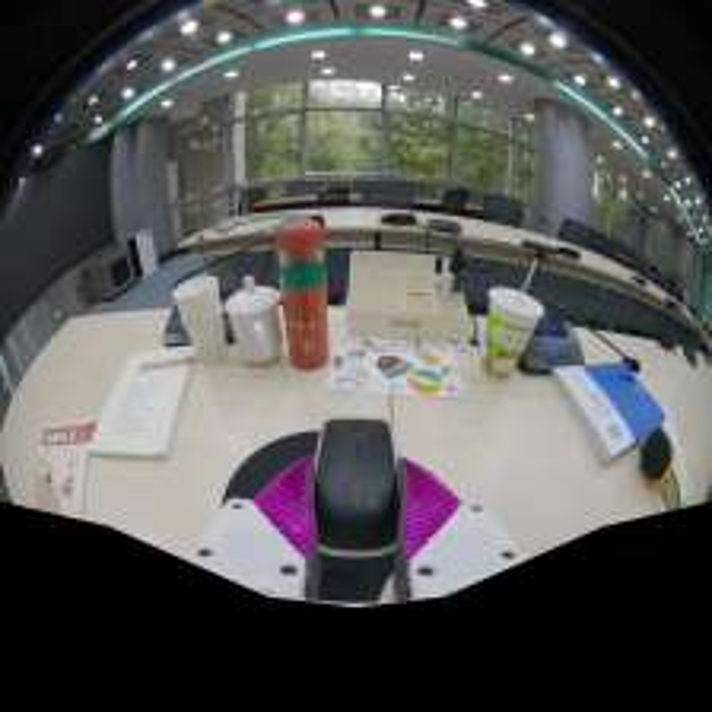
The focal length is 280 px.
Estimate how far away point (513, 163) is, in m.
3.106
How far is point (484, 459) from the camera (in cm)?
30.4
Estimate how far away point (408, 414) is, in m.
0.369
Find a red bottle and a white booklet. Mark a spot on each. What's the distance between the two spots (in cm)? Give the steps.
Red bottle: at (300, 243), depth ≈ 32.8 cm
White booklet: at (138, 414), depth ≈ 32.6 cm
Gap in the image plane ≈ 35.9 cm
Depth gap = 32.8 − 32.6 = 0.2 cm
Straight-line distance = √(gap in the image plane² + depth gap²) = √(35.9² + 0.2²) = 35.9 cm
